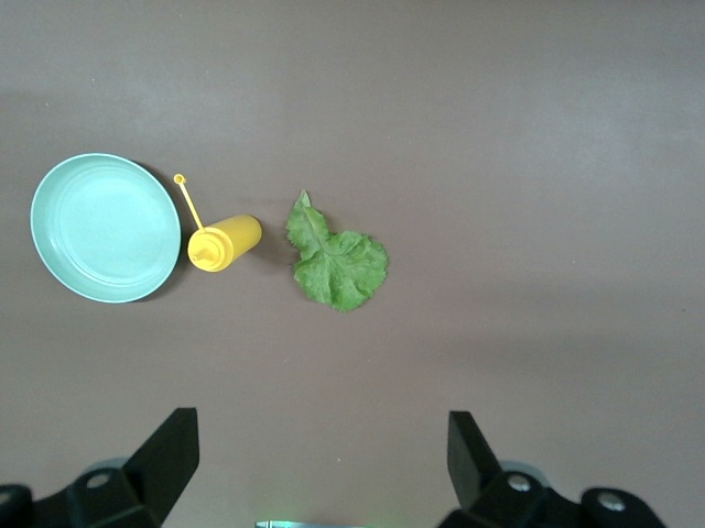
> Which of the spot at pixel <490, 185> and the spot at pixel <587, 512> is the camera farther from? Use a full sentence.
Of the two, the spot at pixel <490, 185> and the spot at pixel <587, 512>, the farther is the spot at pixel <490, 185>.
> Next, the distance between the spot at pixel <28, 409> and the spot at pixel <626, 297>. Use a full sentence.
Measured in 3D, the distance from the spot at pixel <28, 409> to the spot at pixel <626, 297> is 35.1 inches.
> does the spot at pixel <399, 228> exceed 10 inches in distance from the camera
Yep
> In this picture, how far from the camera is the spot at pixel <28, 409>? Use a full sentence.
From where the picture was taken, the spot at pixel <28, 409> is about 25.3 inches away.
